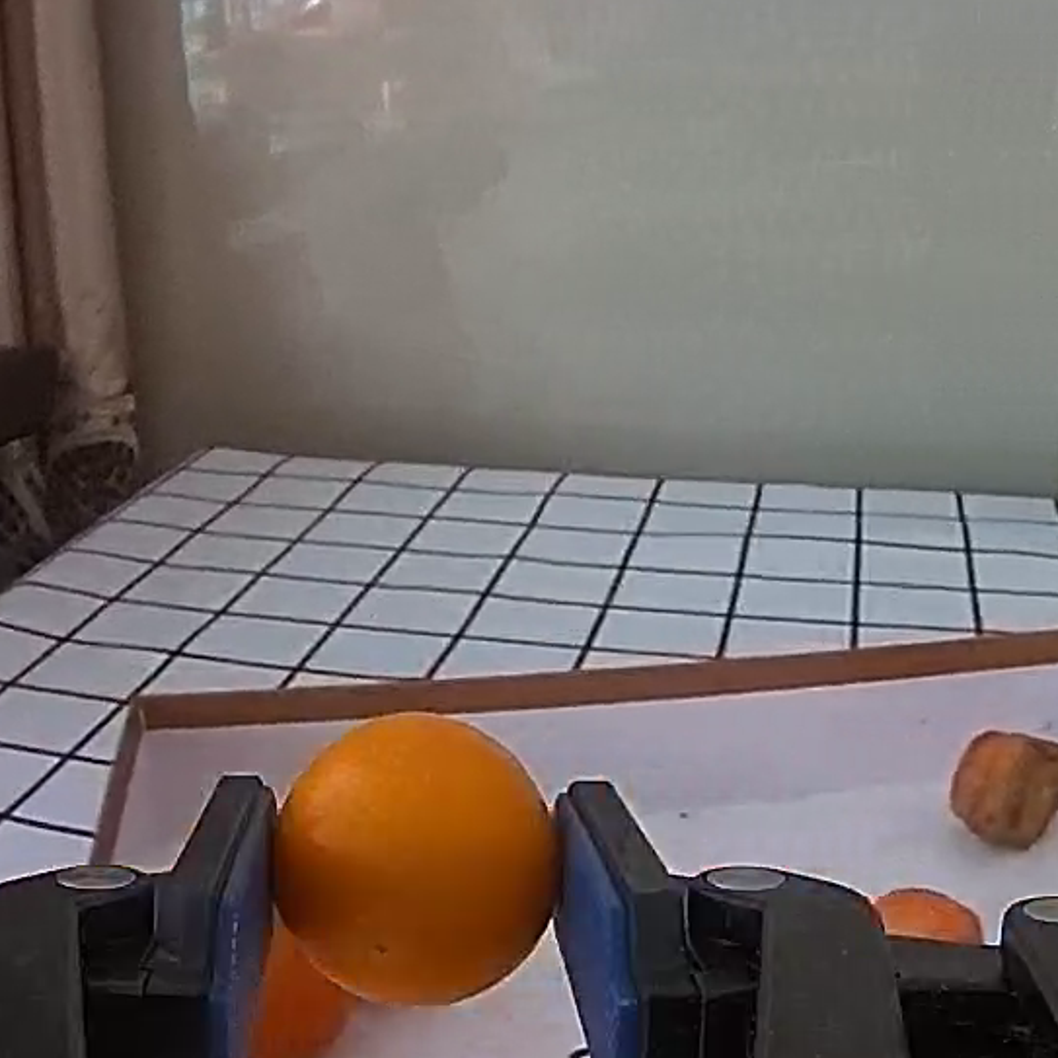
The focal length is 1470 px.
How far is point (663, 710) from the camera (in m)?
0.393
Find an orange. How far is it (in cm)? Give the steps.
Pixel: (414, 873)
Endpoints: (327, 746), (504, 976)
Size in the image = √((504 - 327)² + (976 - 746)²) = 290 px
Actual size ≈ 2.9 cm
Depth = focal length × actual size / size in the image = 1470 × 2.9 / 290 = 14.7 cm
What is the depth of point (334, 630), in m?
0.543
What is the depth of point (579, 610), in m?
0.551
